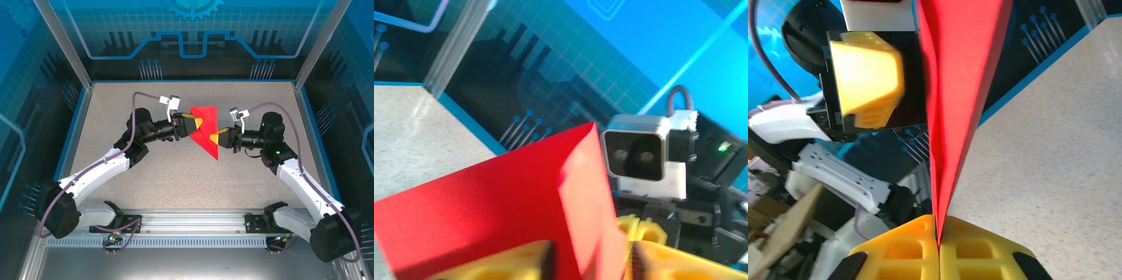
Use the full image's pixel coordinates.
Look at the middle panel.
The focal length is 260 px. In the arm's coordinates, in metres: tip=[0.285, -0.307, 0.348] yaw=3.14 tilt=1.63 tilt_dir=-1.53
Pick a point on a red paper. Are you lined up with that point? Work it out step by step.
Red paper: at (508, 205)
Where the gripper would land, going straight down: (576, 268)
Offset right in the picture ≈ -0.034 m
Offset up in the picture ≈ 0.004 m
Picture right, in the arm's axes = (cos(yaw), sin(yaw)) = (cos(3.14), sin(3.14)) = (-1.000, 0.002)
Picture up, in the arm's axes = (-sin(yaw), cos(yaw)) = (-0.002, -1.000)
Move = offset right × picture right + offset up × picture up = -0.034 × (-1.000, 0.002) + 0.004 × (-0.002, -1.000) = (0.034, -0.004) m
Target = tip + move = (0.285, -0.307) + (0.034, -0.004) = (0.319, -0.311) m
Length of the move = √(0.034² + (-0.004)²) = 0.034 m
Lined up (within 0.02 m)? 0.034 ≥ 0.02, so no
